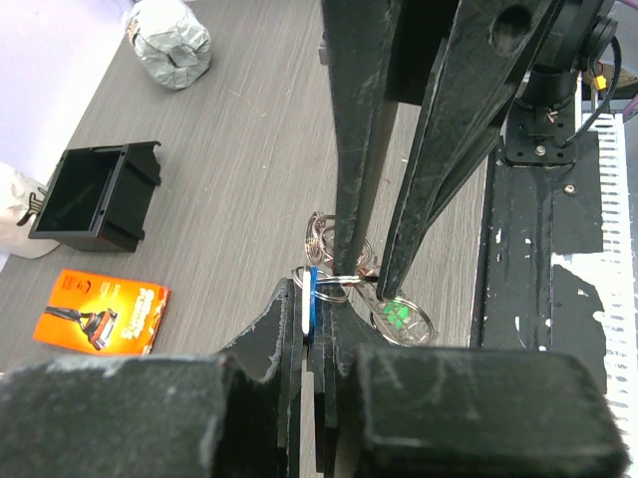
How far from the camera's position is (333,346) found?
0.084 m

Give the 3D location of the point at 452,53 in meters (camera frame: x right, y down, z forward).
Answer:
(0.032, -0.045, 0.093)

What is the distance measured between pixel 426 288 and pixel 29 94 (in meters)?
0.715

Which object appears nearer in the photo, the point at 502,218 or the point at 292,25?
the point at 502,218

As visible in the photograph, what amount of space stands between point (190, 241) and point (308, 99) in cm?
26.7

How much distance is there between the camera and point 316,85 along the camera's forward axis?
583mm

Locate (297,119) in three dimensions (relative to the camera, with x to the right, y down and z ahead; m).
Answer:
(-0.032, -0.177, 0.567)

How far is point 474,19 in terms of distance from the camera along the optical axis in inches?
3.47

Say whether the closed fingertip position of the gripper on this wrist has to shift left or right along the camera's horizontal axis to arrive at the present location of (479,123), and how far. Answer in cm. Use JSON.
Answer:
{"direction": "right", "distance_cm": 4.6}

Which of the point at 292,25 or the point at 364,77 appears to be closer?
the point at 364,77

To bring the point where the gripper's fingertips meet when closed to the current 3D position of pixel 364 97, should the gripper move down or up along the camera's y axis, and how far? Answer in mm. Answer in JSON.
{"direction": "up", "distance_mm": 56}

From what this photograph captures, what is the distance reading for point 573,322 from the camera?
0.367 m

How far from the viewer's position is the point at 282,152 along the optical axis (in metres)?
0.550

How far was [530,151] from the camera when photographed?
1.443 ft

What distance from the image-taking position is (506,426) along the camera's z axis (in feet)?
0.100

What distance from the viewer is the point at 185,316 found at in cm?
49.1

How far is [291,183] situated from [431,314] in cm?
24.6

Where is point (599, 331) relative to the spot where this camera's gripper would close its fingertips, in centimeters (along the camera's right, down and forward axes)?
(26.3, 6.5, 20.9)

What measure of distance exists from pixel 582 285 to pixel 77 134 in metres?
0.803

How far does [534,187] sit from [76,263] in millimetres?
626

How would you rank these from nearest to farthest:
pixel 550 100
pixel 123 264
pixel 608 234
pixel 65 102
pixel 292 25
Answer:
pixel 608 234
pixel 550 100
pixel 123 264
pixel 292 25
pixel 65 102

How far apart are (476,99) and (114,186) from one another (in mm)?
514

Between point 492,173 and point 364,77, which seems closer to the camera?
point 364,77

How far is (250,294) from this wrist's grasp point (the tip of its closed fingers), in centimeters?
34.1

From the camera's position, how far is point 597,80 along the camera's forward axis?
45.7 centimetres

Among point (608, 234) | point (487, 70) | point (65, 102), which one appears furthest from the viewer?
point (65, 102)

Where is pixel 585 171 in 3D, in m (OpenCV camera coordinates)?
(0.287, -0.075, 0.418)
